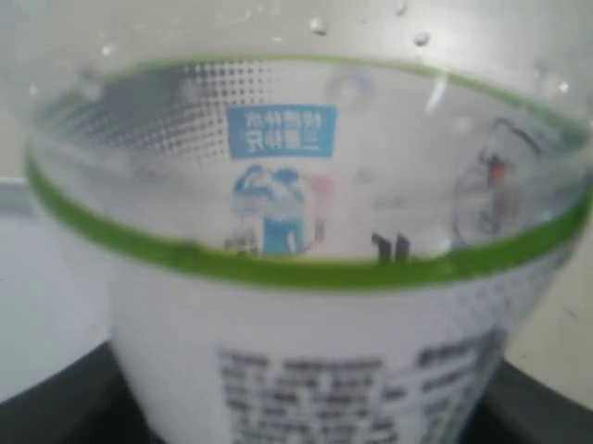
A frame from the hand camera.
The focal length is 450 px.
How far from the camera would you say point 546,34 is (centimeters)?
36.6

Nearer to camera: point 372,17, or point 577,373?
point 577,373

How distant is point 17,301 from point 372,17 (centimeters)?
34.3

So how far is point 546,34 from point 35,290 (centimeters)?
39.5

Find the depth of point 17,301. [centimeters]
21.4

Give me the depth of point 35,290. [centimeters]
21.7

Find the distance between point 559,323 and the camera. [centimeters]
18.7

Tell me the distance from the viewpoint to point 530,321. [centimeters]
19.1

